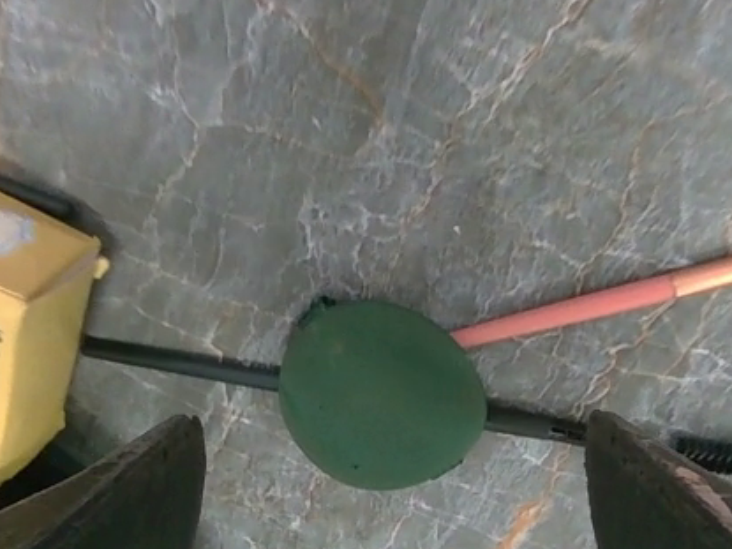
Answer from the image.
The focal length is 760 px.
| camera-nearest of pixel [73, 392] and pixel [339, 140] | Pixel [339, 140] |
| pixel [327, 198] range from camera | 17.9 centimetres |
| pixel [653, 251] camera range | 16.5 centimetres |
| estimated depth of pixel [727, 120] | 15.1 centimetres |
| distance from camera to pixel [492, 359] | 18.4 centimetres |
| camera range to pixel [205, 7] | 16.8 centimetres |
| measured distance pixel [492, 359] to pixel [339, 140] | 6.3 centimetres |
